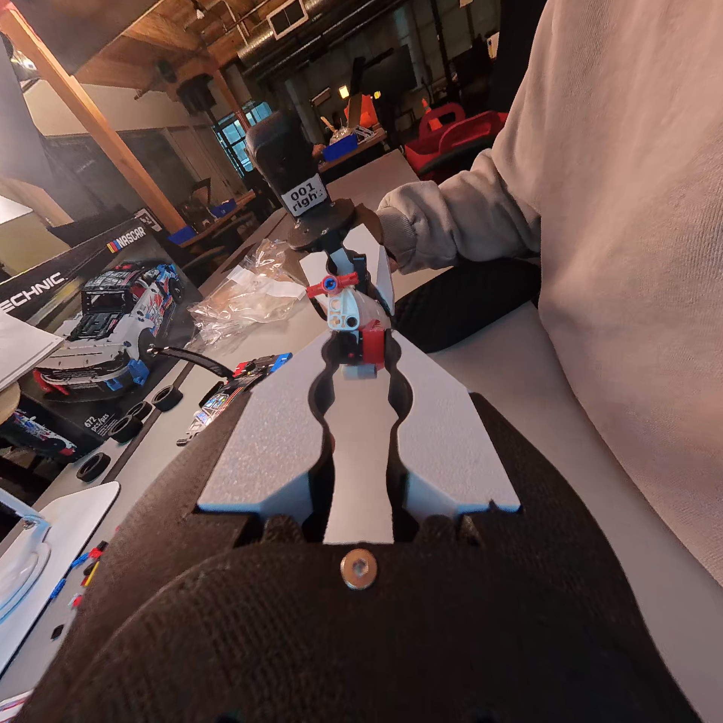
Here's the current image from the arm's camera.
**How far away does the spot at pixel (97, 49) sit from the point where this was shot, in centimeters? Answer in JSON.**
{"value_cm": 314.0}

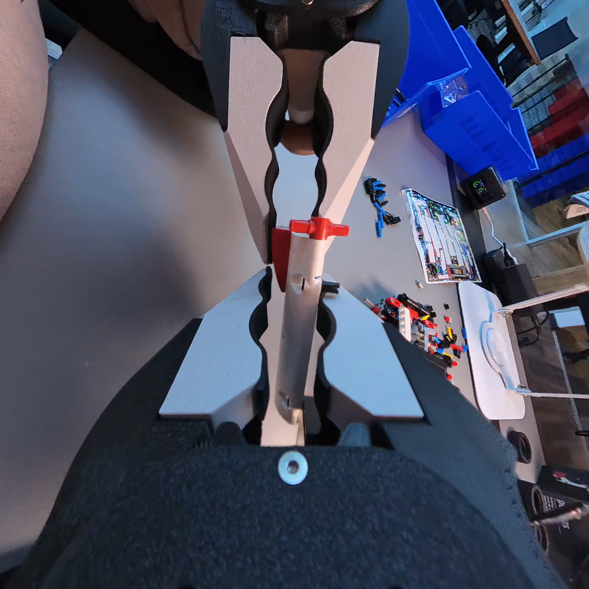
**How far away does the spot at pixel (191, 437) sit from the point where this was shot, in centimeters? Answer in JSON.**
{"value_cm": 5.8}

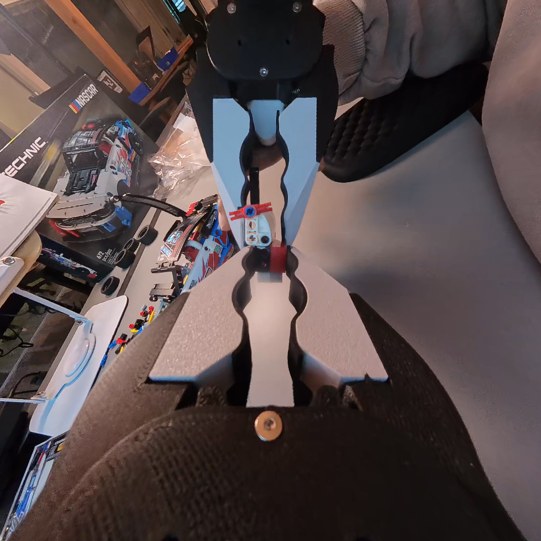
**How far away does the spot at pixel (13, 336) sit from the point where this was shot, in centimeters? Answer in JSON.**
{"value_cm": 270.2}

